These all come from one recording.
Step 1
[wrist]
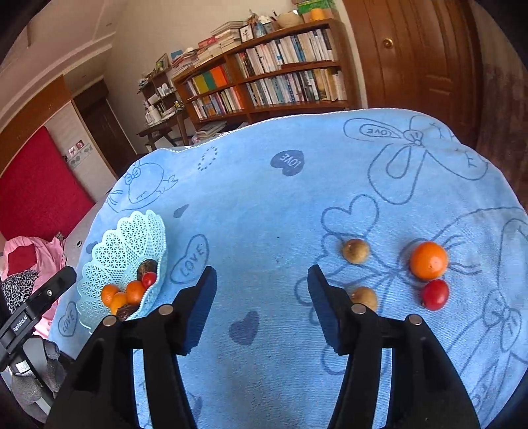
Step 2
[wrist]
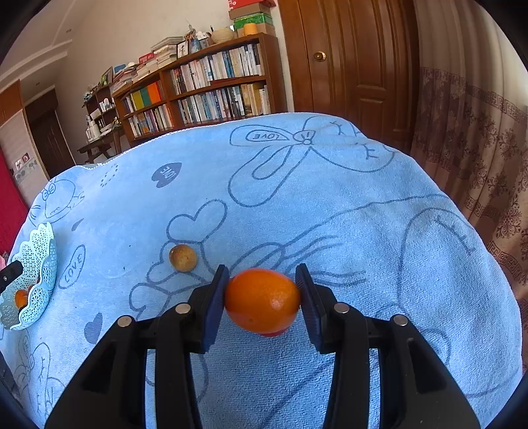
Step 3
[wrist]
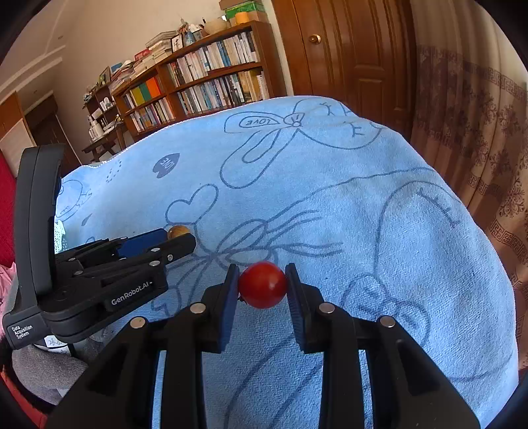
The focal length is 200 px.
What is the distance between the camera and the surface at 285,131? 30.8 cm
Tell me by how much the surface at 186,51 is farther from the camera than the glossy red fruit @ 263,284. 84.3 cm
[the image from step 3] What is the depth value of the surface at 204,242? 20.3 cm
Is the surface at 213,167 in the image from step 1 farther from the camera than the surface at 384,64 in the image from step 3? No
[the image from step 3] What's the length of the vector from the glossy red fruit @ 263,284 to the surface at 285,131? 27.0 cm
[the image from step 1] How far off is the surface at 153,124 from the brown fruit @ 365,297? 279.2 cm
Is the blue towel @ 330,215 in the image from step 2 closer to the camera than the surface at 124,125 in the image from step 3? Yes
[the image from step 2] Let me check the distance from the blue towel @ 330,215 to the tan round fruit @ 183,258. 14.9 cm
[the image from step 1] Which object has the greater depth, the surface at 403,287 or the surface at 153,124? The surface at 153,124
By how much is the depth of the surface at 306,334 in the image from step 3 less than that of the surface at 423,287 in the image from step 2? 4.9 cm
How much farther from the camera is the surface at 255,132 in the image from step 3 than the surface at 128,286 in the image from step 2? 16.4 cm
